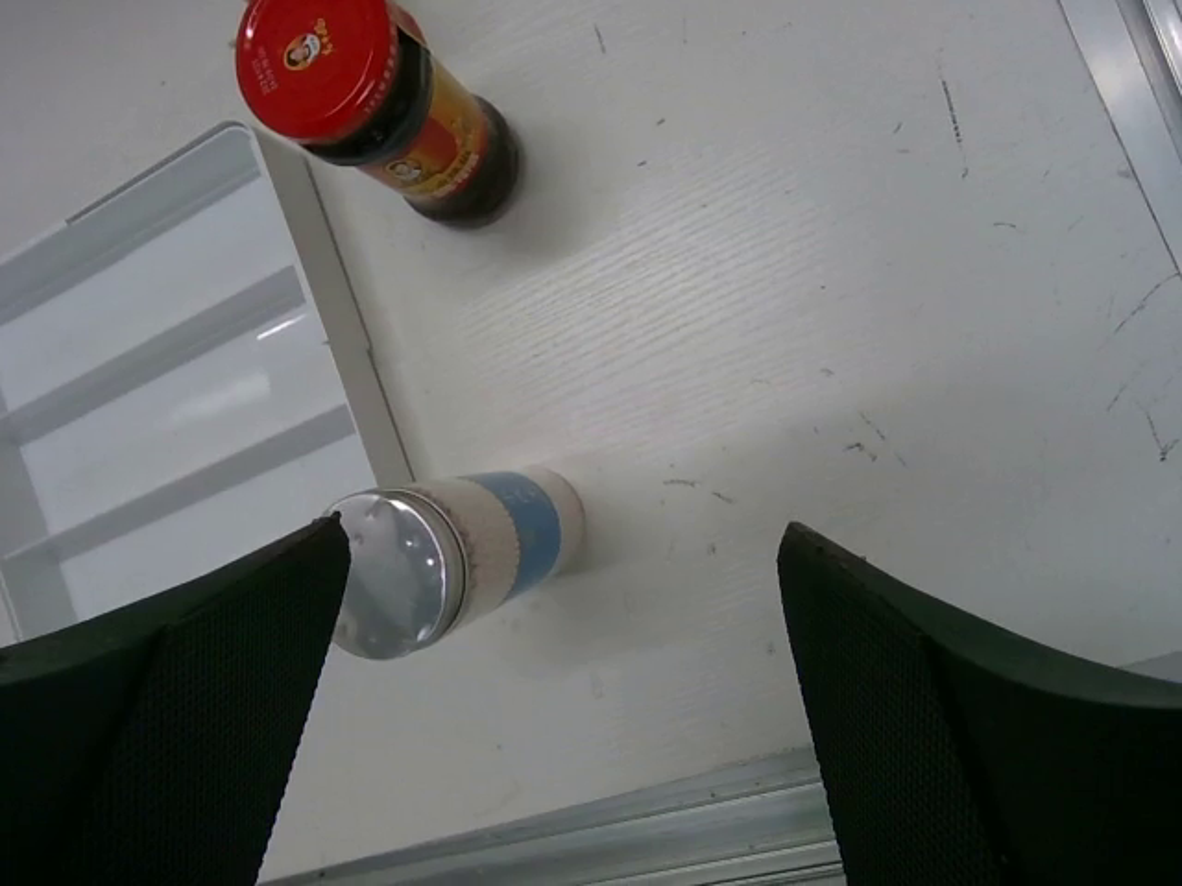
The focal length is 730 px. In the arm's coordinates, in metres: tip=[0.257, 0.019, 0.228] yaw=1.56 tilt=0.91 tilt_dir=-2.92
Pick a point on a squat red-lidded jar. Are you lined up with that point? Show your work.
Squat red-lidded jar: pixel (338, 74)
Going straight down, the gripper lands at: (706, 483)
Gap right in the image ~ -0.114 m
Gap up in the image ~ 0.152 m
Image right, in the arm's axes = (cos(yaw), sin(yaw)) = (cos(1.56), sin(1.56)) = (0.011, 1.000)
Image up, in the arm's axes = (-sin(yaw), cos(yaw)) = (-1.000, 0.011)
Move = gap right * image right + gap up * image up = -0.114 * (0.011, 1.000) + 0.152 * (-1.000, 0.011) = (-0.153, -0.112) m
Goal = tip + move = (0.257, 0.019) + (-0.153, -0.112) = (0.104, -0.093) m
Distance to move = sqrt((-0.153)**2 + (-0.112)**2) = 0.190 m
Lined up (within 0.02 m)? 0.190 >= 0.02, so no
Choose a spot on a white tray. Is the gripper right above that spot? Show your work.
White tray: pixel (194, 405)
Going straight down, the gripper lands at: (706, 483)
Gap right in the image ~ -0.307 m
Gap up in the image ~ 0.042 m
Image right, in the arm's axes = (cos(yaw), sin(yaw)) = (cos(1.56), sin(1.56)) = (0.011, 1.000)
Image up, in the arm's axes = (-sin(yaw), cos(yaw)) = (-1.000, 0.011)
Move = gap right * image right + gap up * image up = -0.307 * (0.011, 1.000) + 0.042 * (-1.000, 0.011) = (-0.045, -0.307) m
Goal = tip + move = (0.257, 0.019) + (-0.045, -0.307) = (0.212, -0.288) m
Distance to move = sqrt((-0.045)**2 + (-0.307)**2) = 0.310 m
Lined up (within 0.02 m)? 0.310 >= 0.02, so no
